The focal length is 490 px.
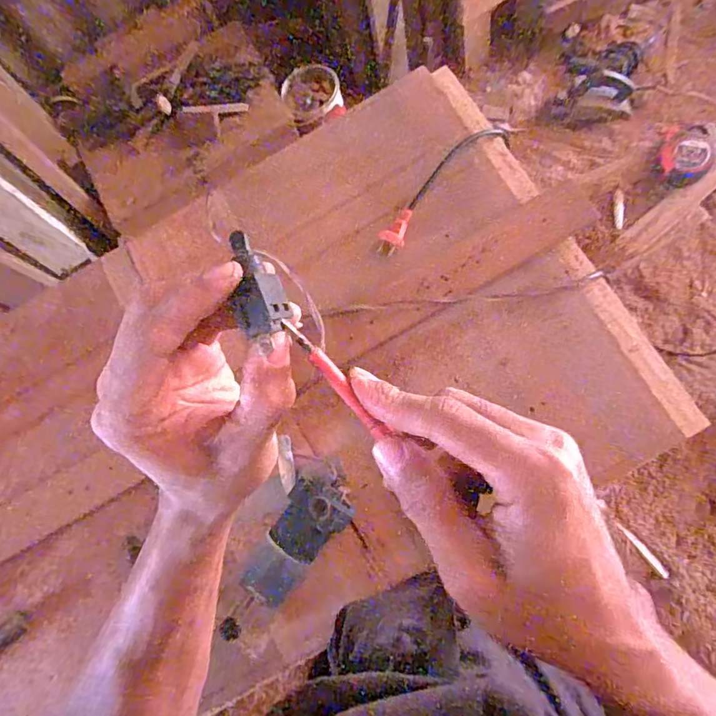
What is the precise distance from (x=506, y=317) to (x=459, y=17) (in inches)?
56.72

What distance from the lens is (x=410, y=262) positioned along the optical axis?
680mm

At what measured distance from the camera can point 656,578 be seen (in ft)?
4.302

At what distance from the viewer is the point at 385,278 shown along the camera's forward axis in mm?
679

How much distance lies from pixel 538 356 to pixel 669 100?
1.734 metres

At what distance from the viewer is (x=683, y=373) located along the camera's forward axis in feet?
4.735

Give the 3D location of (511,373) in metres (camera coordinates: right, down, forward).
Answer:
(0.204, 0.021, 0.656)

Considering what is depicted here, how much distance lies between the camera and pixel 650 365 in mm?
670

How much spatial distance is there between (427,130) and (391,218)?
15.2 centimetres

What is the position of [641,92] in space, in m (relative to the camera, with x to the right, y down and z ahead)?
(0.974, -0.910, 1.692)

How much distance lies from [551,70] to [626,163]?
1309mm

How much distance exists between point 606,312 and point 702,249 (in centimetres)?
116.8

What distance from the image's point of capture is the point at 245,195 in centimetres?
75.1

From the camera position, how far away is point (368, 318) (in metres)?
0.676

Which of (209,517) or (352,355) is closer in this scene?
(209,517)

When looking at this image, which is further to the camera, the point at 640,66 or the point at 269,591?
the point at 640,66

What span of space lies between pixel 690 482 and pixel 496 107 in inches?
55.00

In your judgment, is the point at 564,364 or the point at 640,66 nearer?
the point at 564,364

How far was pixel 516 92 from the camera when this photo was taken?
1771 millimetres

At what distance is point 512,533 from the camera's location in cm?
18.3

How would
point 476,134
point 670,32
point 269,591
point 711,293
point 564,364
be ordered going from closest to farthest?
point 269,591 < point 564,364 < point 476,134 < point 711,293 < point 670,32

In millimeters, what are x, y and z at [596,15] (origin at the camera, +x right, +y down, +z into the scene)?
(820, -1177, 1693)

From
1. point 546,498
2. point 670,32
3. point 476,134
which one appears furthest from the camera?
point 670,32
